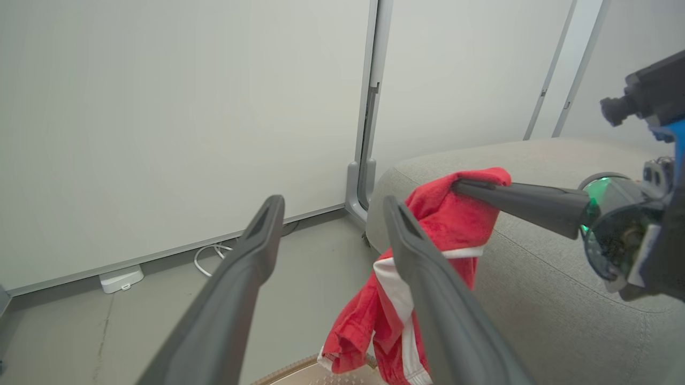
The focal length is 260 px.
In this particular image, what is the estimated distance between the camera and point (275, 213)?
91 millimetres

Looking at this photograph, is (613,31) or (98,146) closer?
(98,146)

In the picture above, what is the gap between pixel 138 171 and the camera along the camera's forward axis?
0.585 m

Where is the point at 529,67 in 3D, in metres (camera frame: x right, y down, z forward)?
(0.844, -0.535, 1.155)

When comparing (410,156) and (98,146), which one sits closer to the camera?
(98,146)

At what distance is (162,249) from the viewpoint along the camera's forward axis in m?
0.689

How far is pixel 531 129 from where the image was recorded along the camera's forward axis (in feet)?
4.600

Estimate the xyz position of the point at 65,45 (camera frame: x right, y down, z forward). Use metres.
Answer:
(-0.500, -0.253, 0.437)

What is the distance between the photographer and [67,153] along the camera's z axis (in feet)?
1.647

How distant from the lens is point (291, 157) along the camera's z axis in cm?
77.1

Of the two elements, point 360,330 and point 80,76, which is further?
point 80,76

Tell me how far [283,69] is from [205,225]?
1.552 feet

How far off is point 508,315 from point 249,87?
69.2cm

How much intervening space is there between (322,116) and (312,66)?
14.0cm

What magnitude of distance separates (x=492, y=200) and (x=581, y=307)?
28.6 cm

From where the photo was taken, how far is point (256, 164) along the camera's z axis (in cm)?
72.5

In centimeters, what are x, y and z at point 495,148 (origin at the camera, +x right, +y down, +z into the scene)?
(43.5, -10.5, 73.8)

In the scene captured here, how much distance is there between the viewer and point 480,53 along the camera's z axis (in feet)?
3.194

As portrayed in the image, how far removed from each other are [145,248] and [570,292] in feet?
2.877

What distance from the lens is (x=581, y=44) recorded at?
1.123 meters

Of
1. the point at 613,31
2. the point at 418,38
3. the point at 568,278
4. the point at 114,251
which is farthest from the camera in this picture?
the point at 613,31

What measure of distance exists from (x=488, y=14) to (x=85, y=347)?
149.0 centimetres

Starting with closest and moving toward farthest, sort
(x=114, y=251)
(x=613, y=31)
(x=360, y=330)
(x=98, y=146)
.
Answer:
(x=360, y=330)
(x=98, y=146)
(x=114, y=251)
(x=613, y=31)
